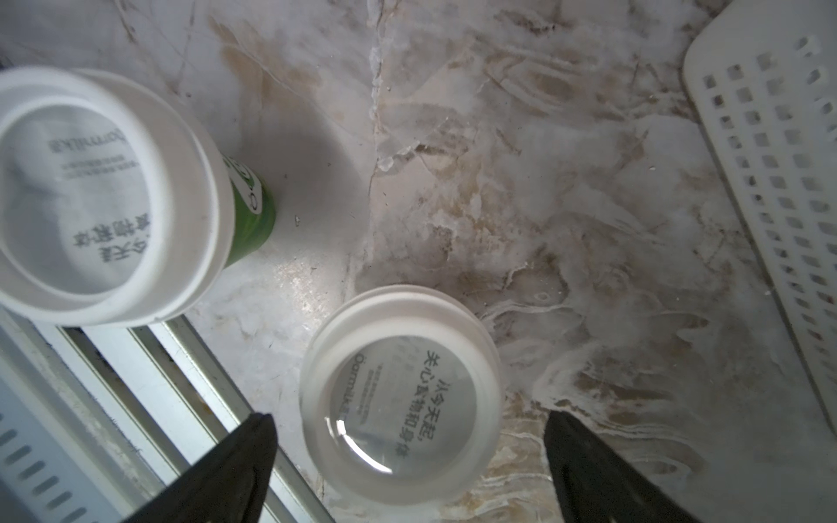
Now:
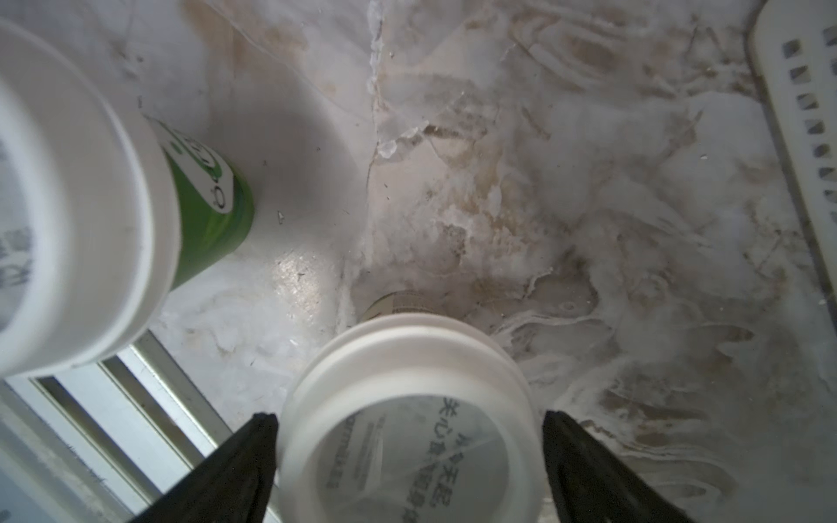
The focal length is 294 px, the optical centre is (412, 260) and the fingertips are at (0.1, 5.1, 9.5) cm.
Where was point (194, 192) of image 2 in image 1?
[239, 195]
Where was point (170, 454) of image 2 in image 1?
[197, 427]
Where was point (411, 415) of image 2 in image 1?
[402, 364]
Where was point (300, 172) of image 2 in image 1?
[314, 183]
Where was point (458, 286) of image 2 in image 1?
[447, 279]
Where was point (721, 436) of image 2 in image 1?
[687, 416]
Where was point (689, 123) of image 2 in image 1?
[637, 140]
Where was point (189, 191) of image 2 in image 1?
[237, 195]
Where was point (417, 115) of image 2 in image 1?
[410, 136]
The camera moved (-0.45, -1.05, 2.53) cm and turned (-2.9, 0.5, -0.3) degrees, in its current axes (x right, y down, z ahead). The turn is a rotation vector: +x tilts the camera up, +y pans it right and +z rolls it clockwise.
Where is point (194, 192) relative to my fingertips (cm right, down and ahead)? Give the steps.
Match in image 1: (239, 195)
Lens distortion: small
Without the rotation = (239, 195) rotated by (2.9, -0.5, 0.3) degrees = (234, 178)
Parallax in x = 234 - 194 = 40 px
Pixels from centre = 234 - 412 = -178 px
Depth = (focal length · move right - pixels from centre · move ahead) / parallax = (294 · (-0.45) - (-178) · 2.53) / 40 = (-132.3 - (-450.34)) / 40 = 318.04 / 40 = 8.0 cm
Right of the camera = (x - centre x) · depth / focal length = (194 - 412) · 8.0 / 294 = -5.9 cm
Down from the camera = (y - centre y) · depth / focal length = (192 - 260) · 8.0 / 294 = -1.9 cm
From the fingertips = (right, down, depth) - fingertips = (-5.9, -1.9, 8.0) - (0.1, 5.1, 9.5) = (-6.0, -7.0, -1.5) cm
Between the fingers? no
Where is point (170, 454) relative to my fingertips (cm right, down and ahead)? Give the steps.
Match in image 1: (197, 427)
Lens distortion: small
Without the rotation = (197, 427) rotated by (2.9, -0.5, 0.3) degrees = (198, 408)
Parallax in y = 408 - 454 = -46 px
Pixels from centre = 408 - 260 = 148 px
Depth = (focal length · move down - pixels from centre · move ahead) / parallax = (294 · (-1.05) - 148 · 2.53) / (-46) = (-308.7 - 374.44) / (-46) = -683.14 / (-46) = 14.9 cm
Right of the camera ≈ -12.3 cm
Down from the camera ≈ 9.2 cm
From the fingertips = (right, down, depth) - fingertips = (-12.3, 9.2, 14.9) - (0.1, 5.1, 9.5) = (-12.4, 4.1, 5.4) cm
Between the fingers? no
